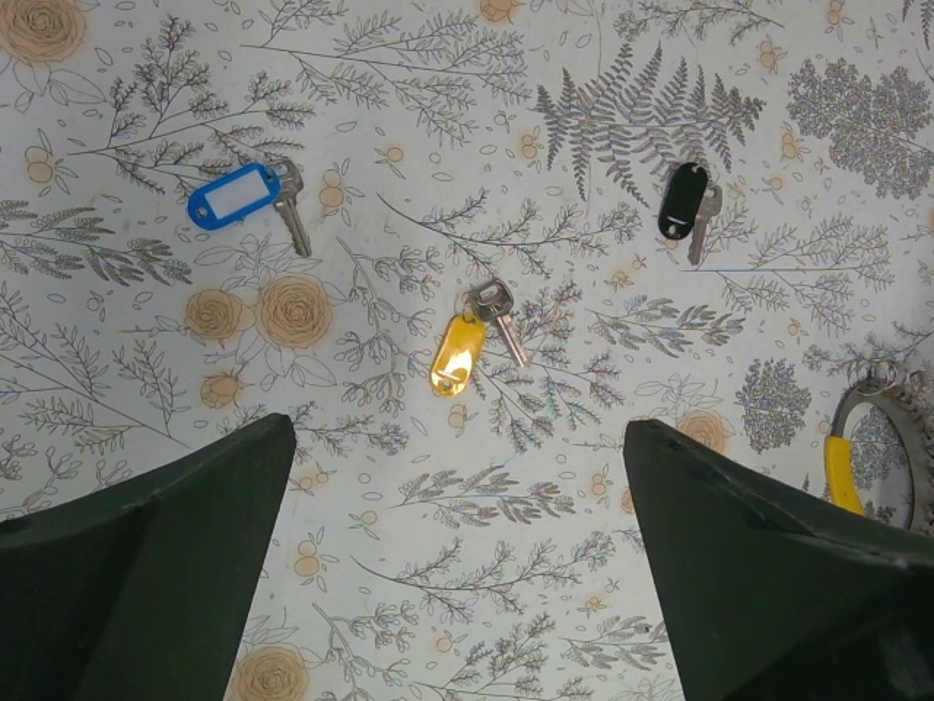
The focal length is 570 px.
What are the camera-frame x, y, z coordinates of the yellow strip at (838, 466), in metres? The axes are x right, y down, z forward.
(0.252, 0.074, 0.385)
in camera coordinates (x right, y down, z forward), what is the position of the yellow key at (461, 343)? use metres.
(-0.005, -0.008, 0.322)
